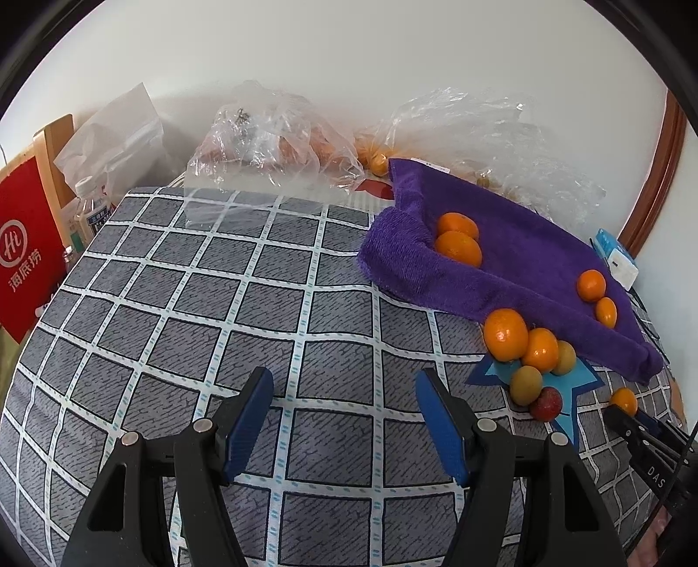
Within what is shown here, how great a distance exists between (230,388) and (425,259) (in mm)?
133

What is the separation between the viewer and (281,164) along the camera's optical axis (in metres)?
0.237

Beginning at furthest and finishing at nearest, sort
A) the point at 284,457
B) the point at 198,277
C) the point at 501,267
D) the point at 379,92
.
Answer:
the point at 379,92 → the point at 501,267 → the point at 198,277 → the point at 284,457

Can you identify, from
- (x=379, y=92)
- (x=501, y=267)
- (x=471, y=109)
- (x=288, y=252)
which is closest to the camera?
(x=288, y=252)

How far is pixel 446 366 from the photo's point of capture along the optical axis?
0.493 feet

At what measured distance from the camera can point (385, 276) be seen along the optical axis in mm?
174

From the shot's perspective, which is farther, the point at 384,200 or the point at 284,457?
the point at 384,200

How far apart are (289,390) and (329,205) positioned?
17.3cm

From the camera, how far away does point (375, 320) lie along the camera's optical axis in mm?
157

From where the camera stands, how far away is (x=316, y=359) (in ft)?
0.450

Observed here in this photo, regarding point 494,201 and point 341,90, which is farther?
point 341,90

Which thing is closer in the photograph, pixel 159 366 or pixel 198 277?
pixel 159 366

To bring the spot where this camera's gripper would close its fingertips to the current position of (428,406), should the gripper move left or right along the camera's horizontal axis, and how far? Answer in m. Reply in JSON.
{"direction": "right", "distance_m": 0.032}

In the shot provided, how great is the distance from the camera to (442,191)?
0.290m

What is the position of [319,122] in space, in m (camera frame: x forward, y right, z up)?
(0.277, -0.031, 0.223)

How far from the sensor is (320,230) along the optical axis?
212mm

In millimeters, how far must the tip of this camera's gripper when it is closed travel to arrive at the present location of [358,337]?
24

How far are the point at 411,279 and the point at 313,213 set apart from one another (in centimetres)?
10.8

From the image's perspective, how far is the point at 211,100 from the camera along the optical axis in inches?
13.10

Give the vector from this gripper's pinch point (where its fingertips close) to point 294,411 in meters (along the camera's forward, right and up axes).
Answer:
(-0.013, -0.024, -0.016)

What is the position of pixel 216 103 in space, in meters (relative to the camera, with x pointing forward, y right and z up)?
(0.339, -0.229, 0.356)

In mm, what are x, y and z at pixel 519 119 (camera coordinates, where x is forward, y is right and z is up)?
(310, 304, 320)

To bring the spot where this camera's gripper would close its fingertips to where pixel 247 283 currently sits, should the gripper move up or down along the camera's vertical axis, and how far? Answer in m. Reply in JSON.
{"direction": "up", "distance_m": 0.047}

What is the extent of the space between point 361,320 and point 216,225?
0.142 meters

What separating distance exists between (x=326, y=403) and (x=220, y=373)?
0.056 metres

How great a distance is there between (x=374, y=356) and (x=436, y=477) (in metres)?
0.072

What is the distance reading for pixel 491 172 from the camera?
0.346m
